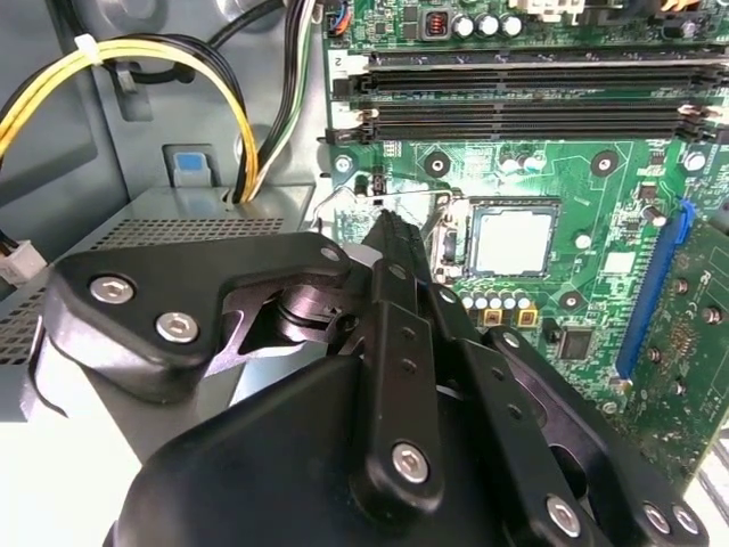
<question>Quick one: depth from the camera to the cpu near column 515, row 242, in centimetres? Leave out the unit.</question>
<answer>22</answer>
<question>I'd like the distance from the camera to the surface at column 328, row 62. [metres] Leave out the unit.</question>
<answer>0.19</answer>
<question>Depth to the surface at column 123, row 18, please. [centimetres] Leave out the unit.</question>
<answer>19</answer>
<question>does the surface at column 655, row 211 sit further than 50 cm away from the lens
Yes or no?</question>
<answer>no</answer>
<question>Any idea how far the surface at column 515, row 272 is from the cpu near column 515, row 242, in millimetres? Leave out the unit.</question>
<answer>18</answer>
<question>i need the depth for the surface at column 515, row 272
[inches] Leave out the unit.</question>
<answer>9</answer>
